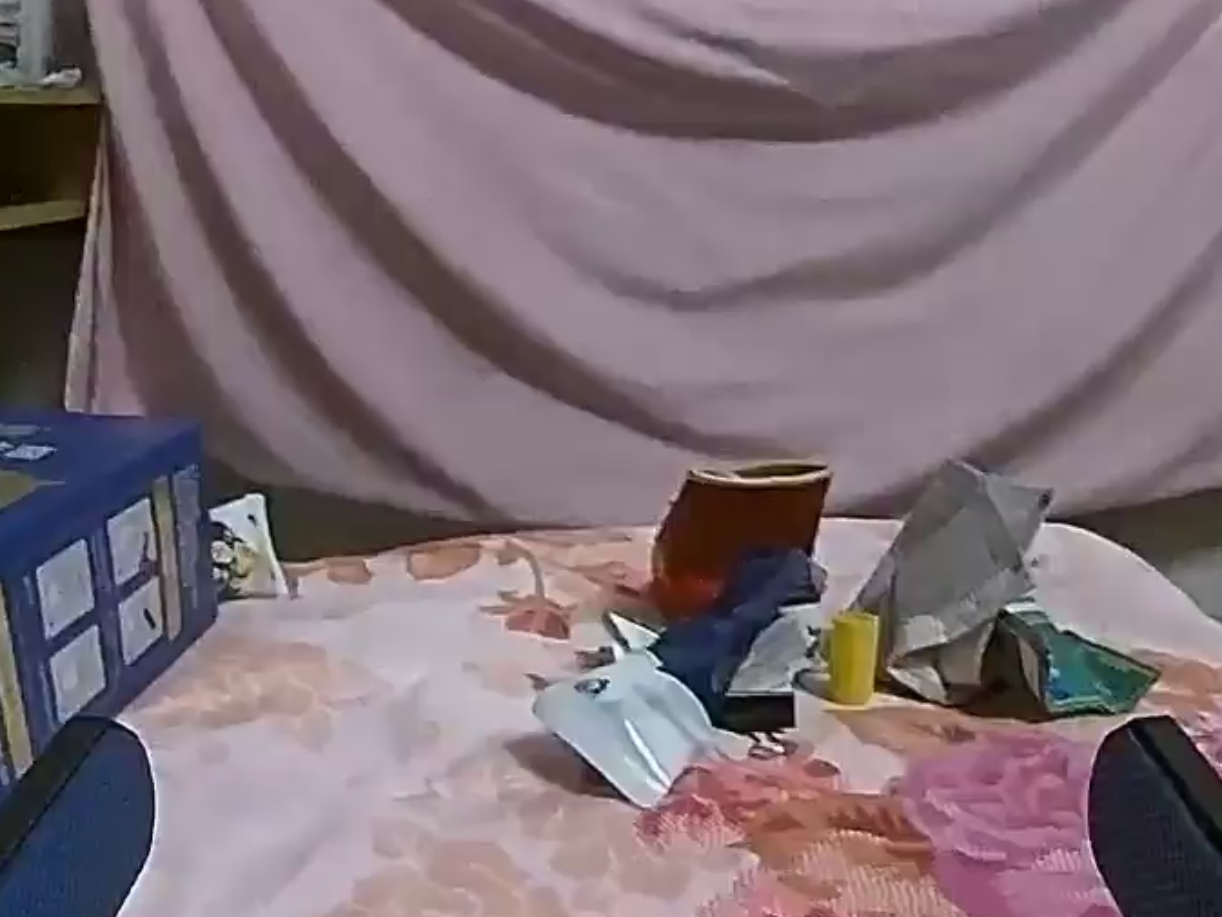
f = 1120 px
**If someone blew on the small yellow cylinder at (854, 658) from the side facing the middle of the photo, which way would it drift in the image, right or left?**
right

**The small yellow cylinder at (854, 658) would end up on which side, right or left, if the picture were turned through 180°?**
left

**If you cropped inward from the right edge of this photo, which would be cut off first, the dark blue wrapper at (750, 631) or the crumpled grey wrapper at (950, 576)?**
the crumpled grey wrapper

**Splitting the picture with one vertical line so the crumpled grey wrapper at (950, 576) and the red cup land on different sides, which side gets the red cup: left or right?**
left

